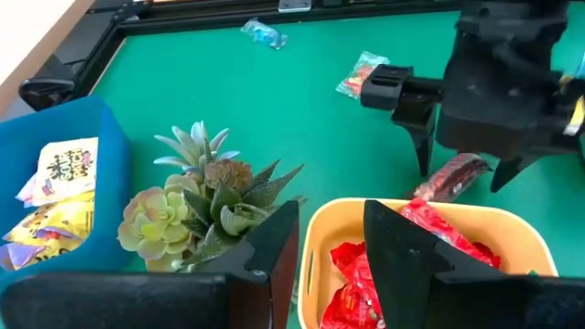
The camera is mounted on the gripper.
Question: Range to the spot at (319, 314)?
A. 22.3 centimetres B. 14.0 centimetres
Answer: A

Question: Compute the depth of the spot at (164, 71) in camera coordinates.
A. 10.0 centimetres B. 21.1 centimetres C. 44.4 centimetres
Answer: C

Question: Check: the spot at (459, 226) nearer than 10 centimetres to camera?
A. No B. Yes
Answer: A

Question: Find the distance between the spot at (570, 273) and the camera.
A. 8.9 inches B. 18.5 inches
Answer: A

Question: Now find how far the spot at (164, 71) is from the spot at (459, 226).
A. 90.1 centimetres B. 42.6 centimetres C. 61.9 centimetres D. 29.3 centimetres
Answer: B

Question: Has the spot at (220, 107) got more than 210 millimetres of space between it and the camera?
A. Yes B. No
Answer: A

